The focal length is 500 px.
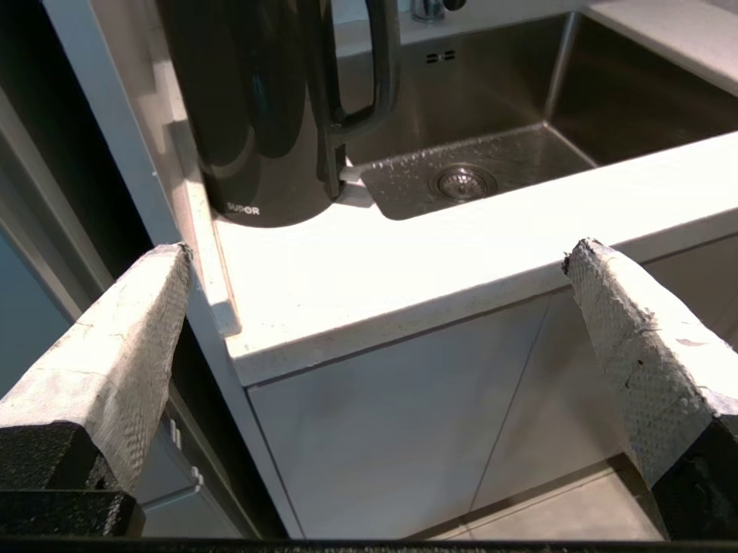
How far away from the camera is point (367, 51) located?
0.746 m

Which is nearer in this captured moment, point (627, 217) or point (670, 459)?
point (670, 459)

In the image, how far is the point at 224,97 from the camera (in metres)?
0.377

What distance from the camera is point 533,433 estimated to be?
0.779 m

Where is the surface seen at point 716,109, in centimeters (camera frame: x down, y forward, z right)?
(-21.8, 67.8, 45.1)

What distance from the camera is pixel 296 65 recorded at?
0.372 metres

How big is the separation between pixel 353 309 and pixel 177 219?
16.0 cm

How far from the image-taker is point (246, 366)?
0.386m

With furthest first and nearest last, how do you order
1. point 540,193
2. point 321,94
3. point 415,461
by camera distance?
point 415,461
point 540,193
point 321,94

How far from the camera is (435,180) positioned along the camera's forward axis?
2.854 ft

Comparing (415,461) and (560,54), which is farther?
(560,54)

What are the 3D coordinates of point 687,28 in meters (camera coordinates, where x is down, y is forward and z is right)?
(-0.358, 0.749, 0.458)

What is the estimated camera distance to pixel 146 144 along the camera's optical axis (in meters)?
0.248

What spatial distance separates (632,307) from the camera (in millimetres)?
105

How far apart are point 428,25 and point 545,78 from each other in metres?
0.251

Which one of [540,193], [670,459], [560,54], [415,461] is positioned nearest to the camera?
[670,459]

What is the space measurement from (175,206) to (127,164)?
2.33 inches

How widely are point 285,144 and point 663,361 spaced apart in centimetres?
36.6

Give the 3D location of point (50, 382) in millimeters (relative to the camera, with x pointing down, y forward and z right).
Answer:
(18, 81, -54)

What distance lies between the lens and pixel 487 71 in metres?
0.849

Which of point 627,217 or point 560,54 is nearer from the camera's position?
point 627,217

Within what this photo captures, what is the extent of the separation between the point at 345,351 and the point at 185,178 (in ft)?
0.704

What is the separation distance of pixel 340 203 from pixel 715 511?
1.431 feet
